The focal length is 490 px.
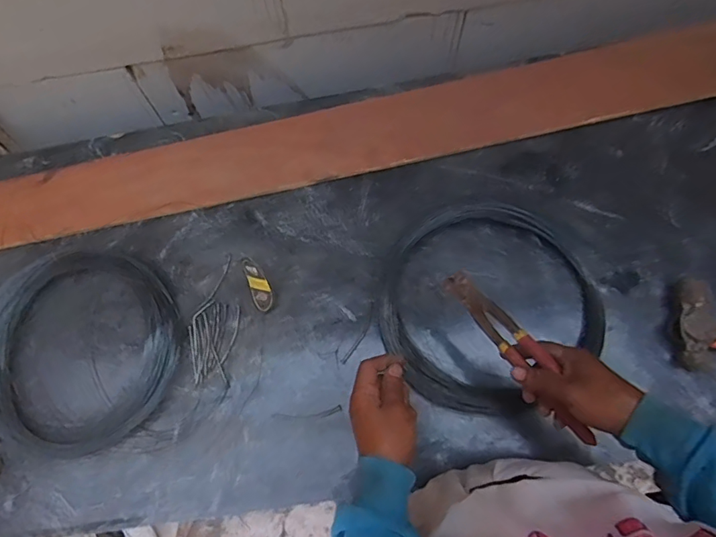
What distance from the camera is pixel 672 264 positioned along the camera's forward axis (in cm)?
70.3

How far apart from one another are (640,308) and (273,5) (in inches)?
27.14

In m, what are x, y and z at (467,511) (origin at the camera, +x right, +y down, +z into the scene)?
(0.088, 0.199, 0.410)

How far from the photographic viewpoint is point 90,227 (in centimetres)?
74.9

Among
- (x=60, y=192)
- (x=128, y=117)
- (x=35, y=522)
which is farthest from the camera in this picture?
(x=128, y=117)

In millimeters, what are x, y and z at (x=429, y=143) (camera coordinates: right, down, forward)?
(109, -195, 774)

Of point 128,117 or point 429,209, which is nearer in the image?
point 429,209

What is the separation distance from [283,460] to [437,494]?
0.209 meters

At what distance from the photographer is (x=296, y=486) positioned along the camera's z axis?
0.641 m

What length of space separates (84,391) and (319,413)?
348 millimetres

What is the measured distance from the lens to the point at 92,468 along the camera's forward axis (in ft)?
2.146

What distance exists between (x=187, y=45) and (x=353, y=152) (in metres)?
0.335

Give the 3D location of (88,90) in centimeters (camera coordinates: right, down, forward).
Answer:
(-49.5, -32.7, 85.9)

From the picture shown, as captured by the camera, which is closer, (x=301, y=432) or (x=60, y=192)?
(x=301, y=432)

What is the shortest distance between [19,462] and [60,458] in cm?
5.6

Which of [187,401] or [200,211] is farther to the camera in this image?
[200,211]

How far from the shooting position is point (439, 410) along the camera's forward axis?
66.2cm

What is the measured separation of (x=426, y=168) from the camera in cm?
76.8

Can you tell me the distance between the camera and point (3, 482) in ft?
2.111

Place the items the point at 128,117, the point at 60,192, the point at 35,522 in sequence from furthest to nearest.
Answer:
the point at 128,117, the point at 60,192, the point at 35,522

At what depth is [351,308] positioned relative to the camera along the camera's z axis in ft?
2.321

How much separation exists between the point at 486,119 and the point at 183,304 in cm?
55.5

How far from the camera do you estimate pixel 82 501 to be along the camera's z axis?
0.643 metres
